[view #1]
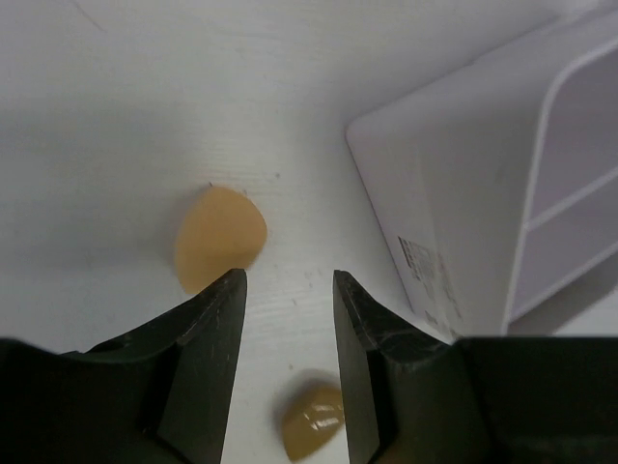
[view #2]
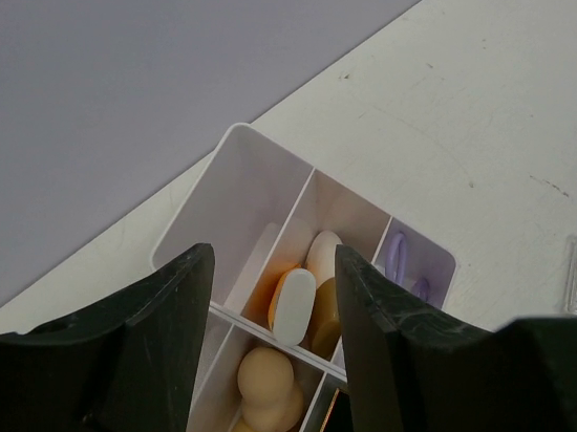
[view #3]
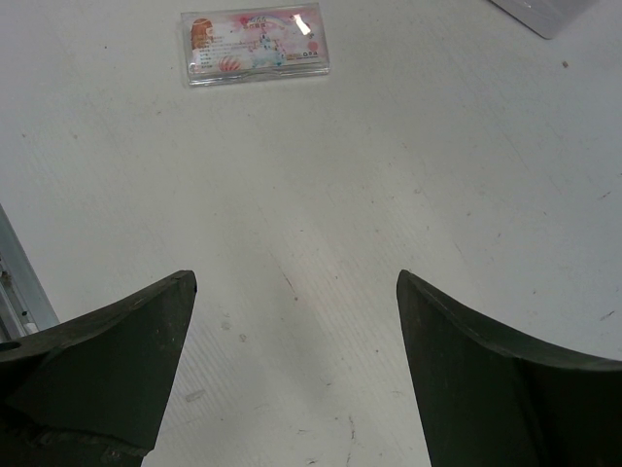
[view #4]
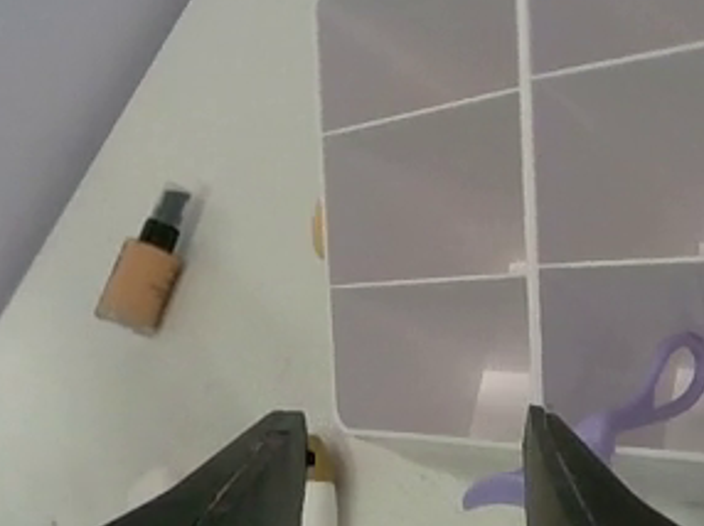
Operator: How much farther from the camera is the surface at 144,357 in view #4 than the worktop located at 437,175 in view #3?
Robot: 301 mm.
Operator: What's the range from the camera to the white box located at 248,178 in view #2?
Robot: 259 mm.
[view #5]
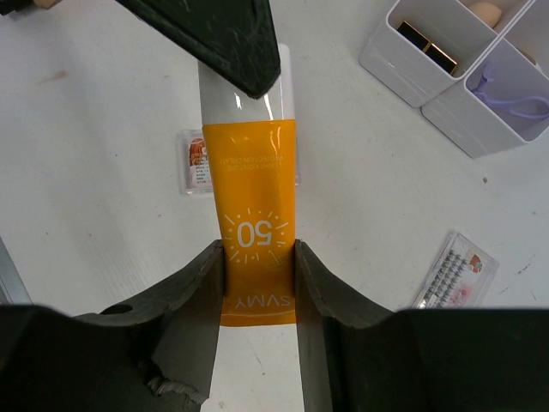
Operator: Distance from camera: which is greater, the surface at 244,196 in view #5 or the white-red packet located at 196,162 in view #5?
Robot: The white-red packet located at 196,162 in view #5.
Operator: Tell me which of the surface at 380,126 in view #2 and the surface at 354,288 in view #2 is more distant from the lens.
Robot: The surface at 380,126 in view #2.
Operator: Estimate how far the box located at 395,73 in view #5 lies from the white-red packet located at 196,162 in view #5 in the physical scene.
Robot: 230 mm.
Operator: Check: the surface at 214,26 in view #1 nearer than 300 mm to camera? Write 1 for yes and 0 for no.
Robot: 1
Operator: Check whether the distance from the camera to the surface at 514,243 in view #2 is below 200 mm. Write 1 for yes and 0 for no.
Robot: 0
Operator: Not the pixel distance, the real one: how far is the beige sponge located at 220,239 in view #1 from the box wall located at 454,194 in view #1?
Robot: 103 mm.
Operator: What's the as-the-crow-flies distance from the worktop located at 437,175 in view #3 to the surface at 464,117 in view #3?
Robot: 61 mm.
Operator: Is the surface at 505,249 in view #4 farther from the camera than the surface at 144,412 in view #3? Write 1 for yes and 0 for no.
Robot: 1
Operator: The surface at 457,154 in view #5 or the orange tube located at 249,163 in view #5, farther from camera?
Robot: The surface at 457,154 in view #5.
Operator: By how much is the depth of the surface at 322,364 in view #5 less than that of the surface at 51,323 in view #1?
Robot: 125 mm.
